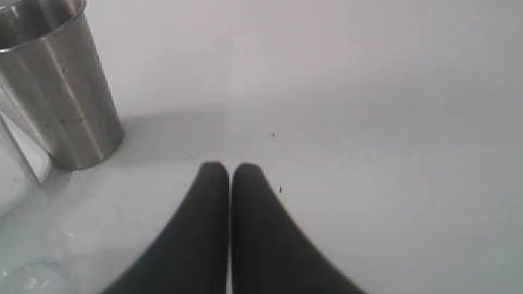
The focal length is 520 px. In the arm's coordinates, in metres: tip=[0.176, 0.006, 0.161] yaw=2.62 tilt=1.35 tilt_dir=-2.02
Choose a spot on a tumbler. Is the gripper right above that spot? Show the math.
Tumbler: at (53, 83)
Going straight down, the gripper lands: below the image
Offset right in the image ≈ -0.163 m
Offset up in the image ≈ 0.254 m
Image right, in the arm's axes = (cos(yaw), sin(yaw)) = (cos(2.62), sin(2.62)) = (-0.867, 0.498)
Image up, in the arm's axes = (-sin(yaw), cos(yaw)) = (-0.498, -0.867)
Move = offset right × image right + offset up × image up = -0.163 × (-0.867, 0.498) + 0.254 × (-0.498, -0.867) = (0.015, -0.301) m
Goal = tip + move = (0.176, 0.006) + (0.015, -0.301) = (0.191, -0.295) m
Distance to move = √(0.015² + (-0.301)²) = 0.301 m
Lined up (within 0.02 m)? 0.301 ≥ 0.02, so no
